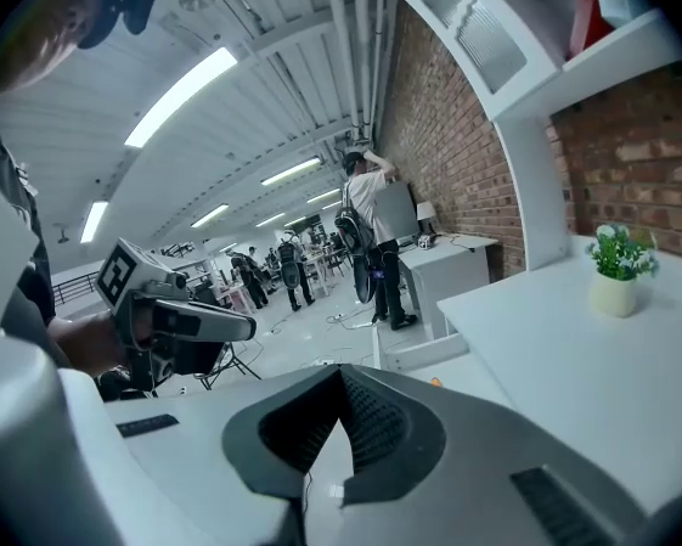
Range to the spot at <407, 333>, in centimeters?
Looks like 161.5 centimeters.
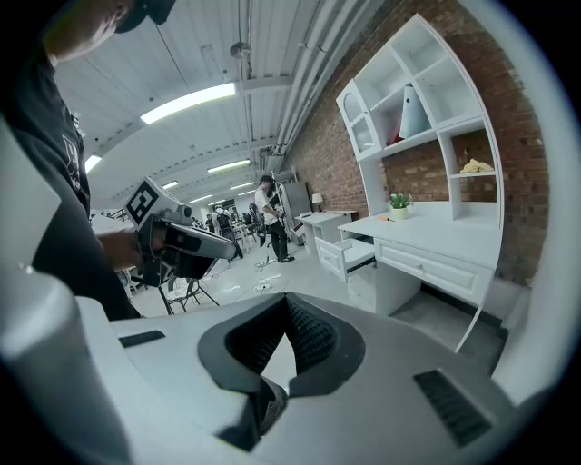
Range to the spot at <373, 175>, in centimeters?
Looks like 110.7 centimeters.
